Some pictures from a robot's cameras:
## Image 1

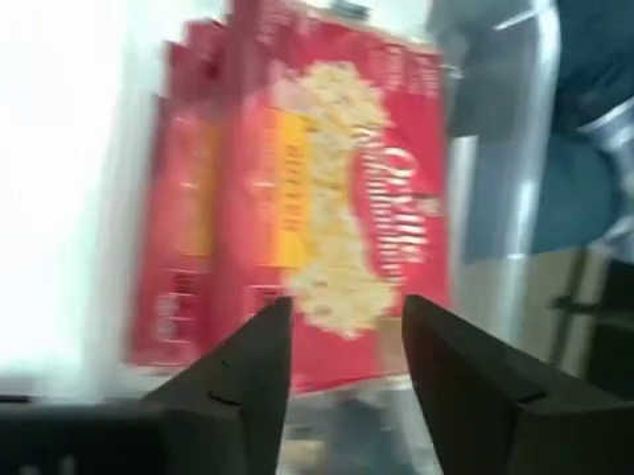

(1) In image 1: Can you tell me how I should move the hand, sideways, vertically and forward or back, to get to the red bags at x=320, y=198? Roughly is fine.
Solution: Looks like 6 mm to the left, 10 mm up and 83 mm forward.
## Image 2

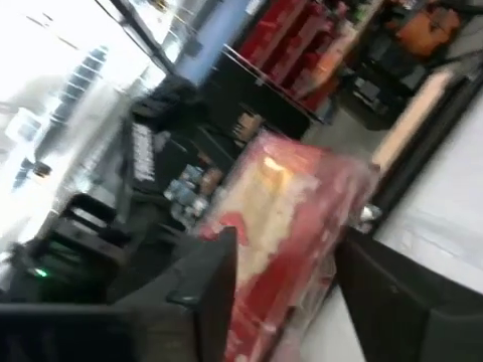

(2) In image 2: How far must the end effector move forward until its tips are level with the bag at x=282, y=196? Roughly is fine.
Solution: Roughly 13 mm.
